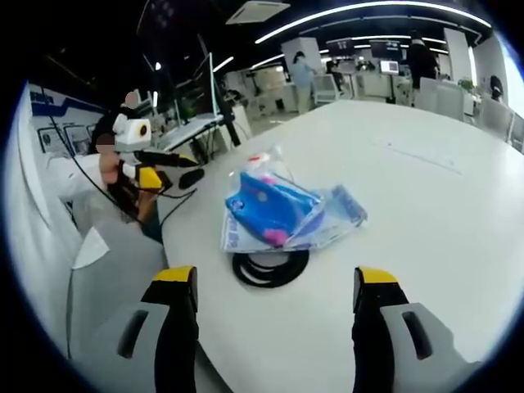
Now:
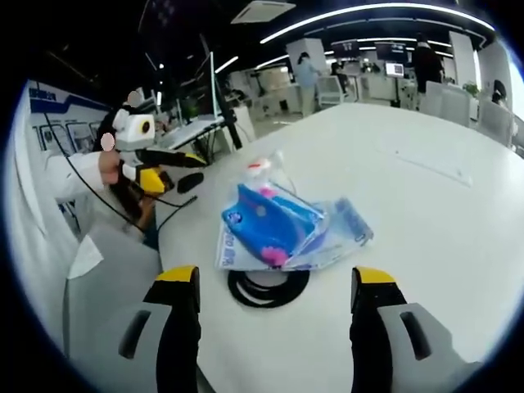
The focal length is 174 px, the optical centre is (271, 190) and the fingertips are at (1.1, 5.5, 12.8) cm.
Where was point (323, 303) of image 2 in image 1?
[323, 281]
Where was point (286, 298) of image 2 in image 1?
[288, 277]
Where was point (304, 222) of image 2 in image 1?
[303, 204]
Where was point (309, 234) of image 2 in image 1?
[307, 214]
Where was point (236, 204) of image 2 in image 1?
[238, 191]
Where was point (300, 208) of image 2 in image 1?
[299, 194]
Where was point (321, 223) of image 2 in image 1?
[318, 205]
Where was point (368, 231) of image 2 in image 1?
[363, 212]
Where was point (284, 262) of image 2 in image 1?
[285, 241]
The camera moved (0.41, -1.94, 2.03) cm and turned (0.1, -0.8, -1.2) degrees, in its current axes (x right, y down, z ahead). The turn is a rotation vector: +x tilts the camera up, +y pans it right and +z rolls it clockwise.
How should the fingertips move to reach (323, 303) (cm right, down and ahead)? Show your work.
In image 1: (323, 281)
Lens distortion: too large to triangulate
Depth ≈ 16.9 cm
Right of the camera ≈ 6.3 cm
Down from the camera ≈ 13.5 cm
Offset = (right, down, depth) − fingertips = (6.3, 13.5, 16.9) − (1.1, 5.5, 12.8) = (5.2, 8.0, 4.1) cm
Between the fingers? no
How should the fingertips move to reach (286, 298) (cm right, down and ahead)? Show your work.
In image 1: (288, 277)
Lens distortion: too large to triangulate
Depth ≈ 18.2 cm
Right of the camera ≈ 1.9 cm
Down from the camera ≈ 13.2 cm
Offset = (right, down, depth) − fingertips = (1.9, 13.2, 18.2) − (1.1, 5.5, 12.8) = (0.8, 7.7, 5.4) cm
Between the fingers? no
